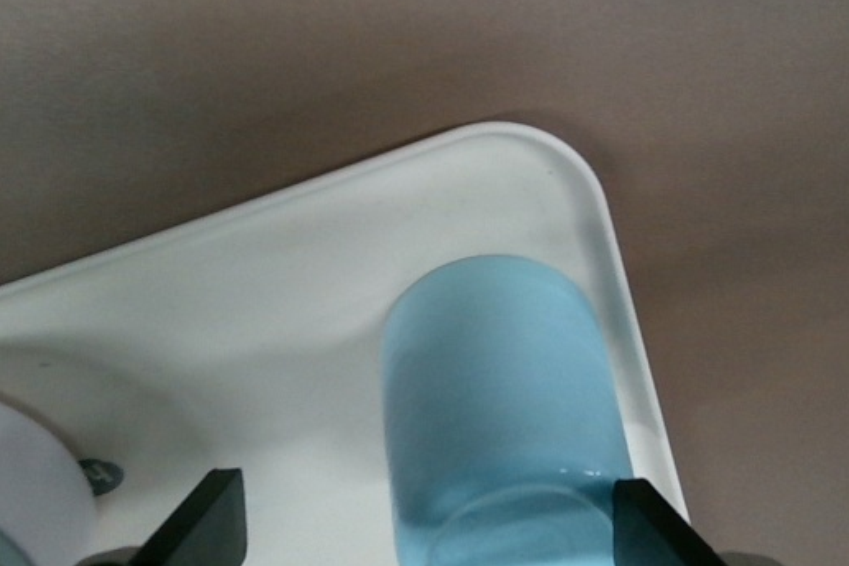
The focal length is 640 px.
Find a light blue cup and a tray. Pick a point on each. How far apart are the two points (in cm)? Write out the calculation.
Light blue cup: at (505, 431), depth ~ 14.2 cm
Tray: at (191, 349), depth ~ 20.9 cm
Gap in the image plane ~ 10.0 cm
Depth gap = 20.9 - 14.2 = 6.7 cm
Total distance = sqrt(gap in the image plane**2 + depth gap**2) = sqrt(10.0**2 + 6.7**2) = 12.0 cm
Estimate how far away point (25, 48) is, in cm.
17.3
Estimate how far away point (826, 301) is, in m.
0.22
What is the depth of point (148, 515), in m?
0.23
